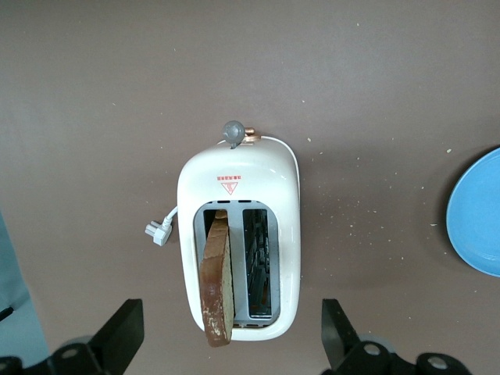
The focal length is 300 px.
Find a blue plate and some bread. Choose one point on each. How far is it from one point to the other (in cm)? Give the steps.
Blue plate: pixel (473, 215), depth ≈ 43.2 cm
Bread: pixel (216, 279), depth ≈ 26.0 cm
Difference across the image ≈ 35.2 cm
Depth difference = 43.2 − 26.0 = 17.2 cm
Total distance = √(difference across the image² + depth difference²) = √(35.2² + 17.2²) = 39.2 cm
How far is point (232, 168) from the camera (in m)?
0.299
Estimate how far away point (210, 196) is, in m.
0.307
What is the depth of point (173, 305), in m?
0.537
